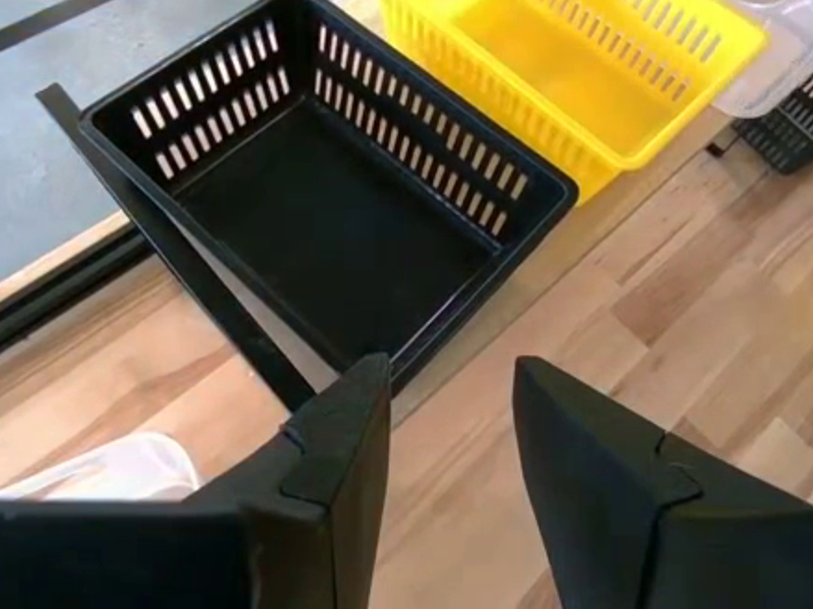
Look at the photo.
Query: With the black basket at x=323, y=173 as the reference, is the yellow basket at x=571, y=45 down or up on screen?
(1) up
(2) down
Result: (1)
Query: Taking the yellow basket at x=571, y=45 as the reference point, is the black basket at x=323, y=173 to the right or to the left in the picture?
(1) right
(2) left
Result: (2)
